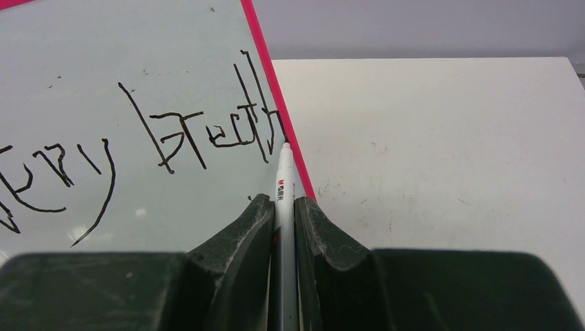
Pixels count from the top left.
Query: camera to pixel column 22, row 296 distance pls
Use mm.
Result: Its depth is about 29 mm.
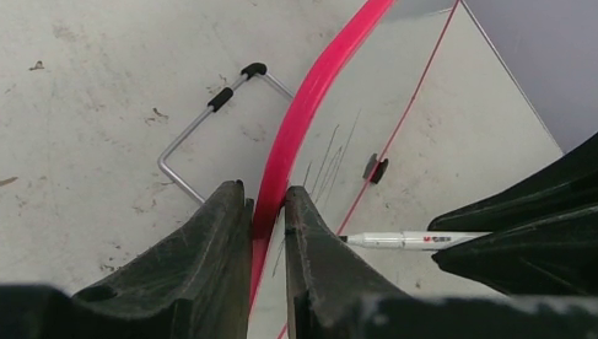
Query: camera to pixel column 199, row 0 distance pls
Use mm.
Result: Its depth is about 495 mm.
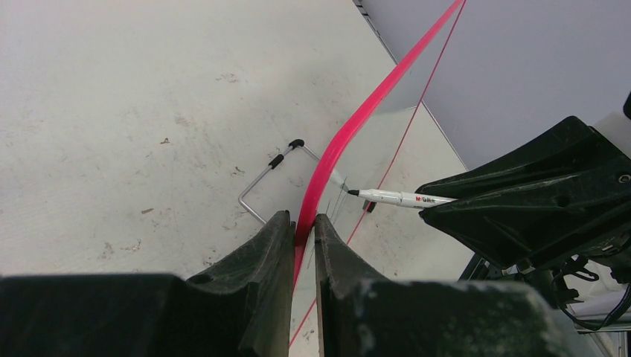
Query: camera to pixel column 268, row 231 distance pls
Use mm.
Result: Its depth is about 114 mm.
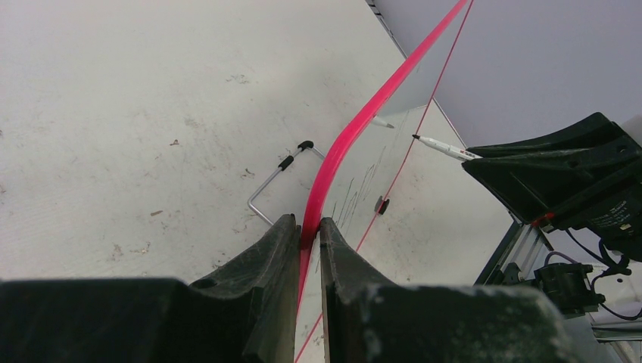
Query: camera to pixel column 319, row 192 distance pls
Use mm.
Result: Its depth is about 127 mm.
